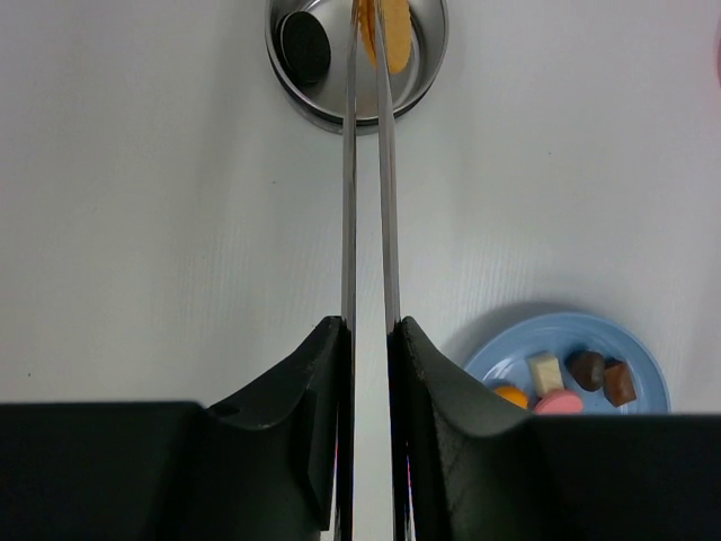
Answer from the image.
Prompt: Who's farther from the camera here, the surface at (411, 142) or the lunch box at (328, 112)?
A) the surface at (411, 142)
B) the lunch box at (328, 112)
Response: A

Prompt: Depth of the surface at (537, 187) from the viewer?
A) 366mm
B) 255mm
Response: A

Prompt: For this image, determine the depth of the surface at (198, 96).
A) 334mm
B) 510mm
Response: A

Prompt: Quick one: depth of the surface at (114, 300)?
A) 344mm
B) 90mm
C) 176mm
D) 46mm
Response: A

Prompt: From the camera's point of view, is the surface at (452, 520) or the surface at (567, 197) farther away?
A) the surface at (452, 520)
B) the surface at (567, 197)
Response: B

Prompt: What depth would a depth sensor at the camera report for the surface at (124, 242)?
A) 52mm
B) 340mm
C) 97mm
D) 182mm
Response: B

